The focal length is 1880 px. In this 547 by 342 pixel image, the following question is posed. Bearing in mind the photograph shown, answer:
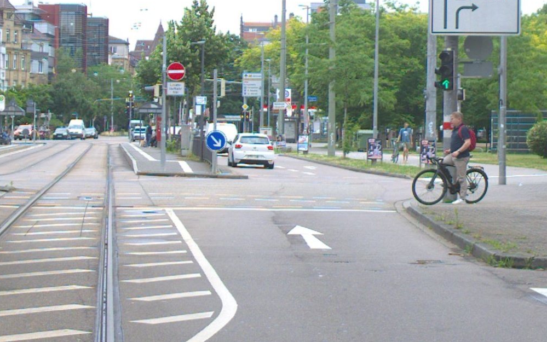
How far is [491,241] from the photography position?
2285 cm

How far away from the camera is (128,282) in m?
17.7

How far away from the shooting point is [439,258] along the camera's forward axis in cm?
2168

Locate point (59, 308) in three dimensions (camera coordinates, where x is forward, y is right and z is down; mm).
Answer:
(15131, -1724, 1103)

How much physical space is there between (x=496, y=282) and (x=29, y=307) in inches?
203

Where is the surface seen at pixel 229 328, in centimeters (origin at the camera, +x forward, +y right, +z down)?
(1389, -32, 116)

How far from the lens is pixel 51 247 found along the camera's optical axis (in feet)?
72.9

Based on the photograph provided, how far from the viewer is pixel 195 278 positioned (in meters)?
18.0

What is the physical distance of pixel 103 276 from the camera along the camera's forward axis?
18.2 metres

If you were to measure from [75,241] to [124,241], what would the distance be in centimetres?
65

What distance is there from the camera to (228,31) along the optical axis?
7517 centimetres

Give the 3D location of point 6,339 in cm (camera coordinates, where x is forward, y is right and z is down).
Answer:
(1315, -187, 117)

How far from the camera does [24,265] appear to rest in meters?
19.5

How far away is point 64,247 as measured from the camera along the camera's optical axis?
2223cm
